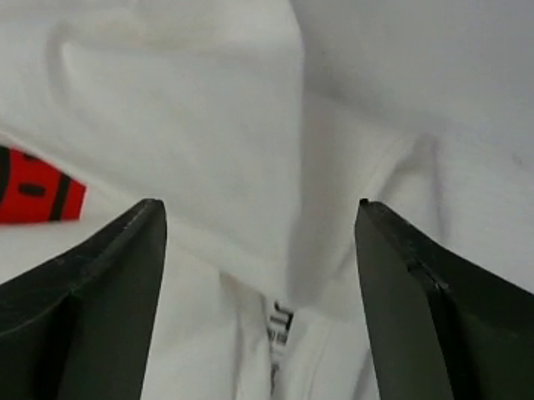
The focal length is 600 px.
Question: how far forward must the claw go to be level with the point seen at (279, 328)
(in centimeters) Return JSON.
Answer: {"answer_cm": 3.0}

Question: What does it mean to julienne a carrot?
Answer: Cut it into thin matchsticks

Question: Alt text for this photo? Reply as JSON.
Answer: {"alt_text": "Two dark gripper fingers over rumpled white fabric, with a red and black patch at the left edge"}

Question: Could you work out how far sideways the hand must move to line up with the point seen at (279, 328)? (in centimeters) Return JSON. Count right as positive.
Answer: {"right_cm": 1.0}

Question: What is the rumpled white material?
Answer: White fabric

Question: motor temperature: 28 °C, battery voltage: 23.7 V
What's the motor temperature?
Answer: 28 °C

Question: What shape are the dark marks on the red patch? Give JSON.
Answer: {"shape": "an oval and bars"}

